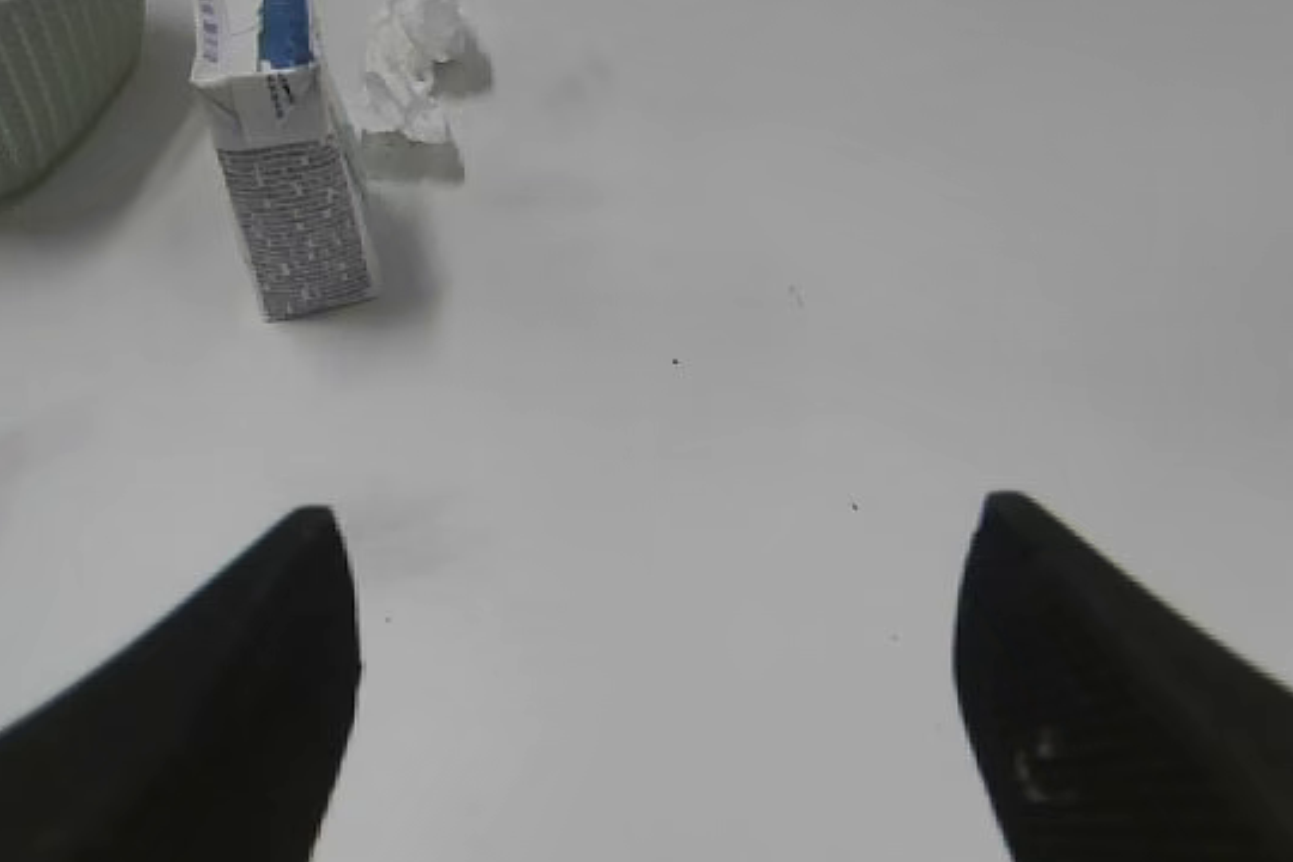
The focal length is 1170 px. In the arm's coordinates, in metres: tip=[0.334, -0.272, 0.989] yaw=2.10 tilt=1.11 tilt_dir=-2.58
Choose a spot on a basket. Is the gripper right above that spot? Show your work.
Basket: pixel (1, 17)
Where the gripper would land: below the picture
Gap right in the picture ≈ -0.204 m
Gap up in the picture ≈ 0.255 m
Picture right, in the arm's axes = (cos(yaw), sin(yaw)) = (cos(2.10), sin(2.10)) = (-0.505, 0.863)
Picture up, in the arm's axes = (-sin(yaw), cos(yaw)) = (-0.863, -0.505)
Move = gap right × picture right + gap up × picture up = -0.204 × (-0.505, 0.863) + 0.255 × (-0.863, -0.505) = (-0.117, -0.305) m
Goal = tip + move = (0.334, -0.272) + (-0.117, -0.305) = (0.217, -0.577) m
Distance to move = √((-0.117)² + (-0.305)²) = 0.327 m
Lined up (within 0.02 m)? 0.327 ≥ 0.02, so no
